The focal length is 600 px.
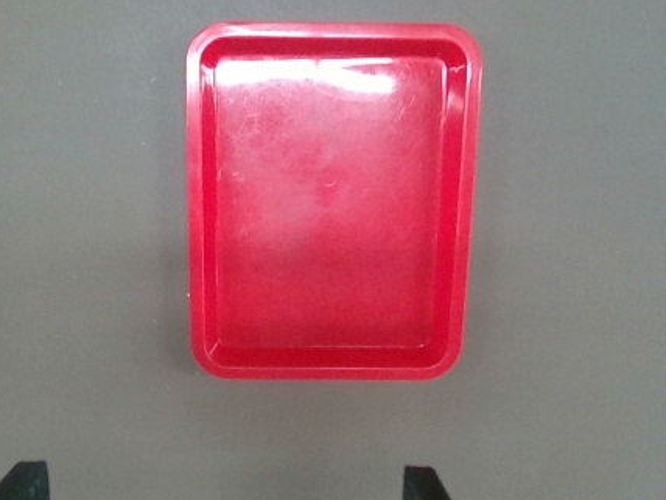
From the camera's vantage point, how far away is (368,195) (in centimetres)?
59.1

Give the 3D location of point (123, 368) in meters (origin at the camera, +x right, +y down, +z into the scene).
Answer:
(-0.217, 0.122, 0.602)

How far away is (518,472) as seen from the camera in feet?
2.184

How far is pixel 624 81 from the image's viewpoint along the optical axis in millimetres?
596

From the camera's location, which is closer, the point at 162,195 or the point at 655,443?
the point at 162,195

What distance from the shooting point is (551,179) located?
0.607m

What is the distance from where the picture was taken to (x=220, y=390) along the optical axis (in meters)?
0.617

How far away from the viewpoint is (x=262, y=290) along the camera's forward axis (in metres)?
0.599

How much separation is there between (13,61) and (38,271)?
202 millimetres

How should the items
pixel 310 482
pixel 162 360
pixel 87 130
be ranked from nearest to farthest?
pixel 87 130 < pixel 162 360 < pixel 310 482

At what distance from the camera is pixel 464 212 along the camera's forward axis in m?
0.573

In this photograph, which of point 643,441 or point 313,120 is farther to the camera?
point 643,441

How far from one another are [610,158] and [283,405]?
0.405 m

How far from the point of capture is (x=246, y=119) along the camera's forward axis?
566 mm

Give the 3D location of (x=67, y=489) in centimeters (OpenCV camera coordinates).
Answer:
(-28.8, 26.1, 62.2)

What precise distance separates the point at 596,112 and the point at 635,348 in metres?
0.245

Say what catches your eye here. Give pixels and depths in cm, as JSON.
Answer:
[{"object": "red tray", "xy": [329, 203], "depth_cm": 58.9}]

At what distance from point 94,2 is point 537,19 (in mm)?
408
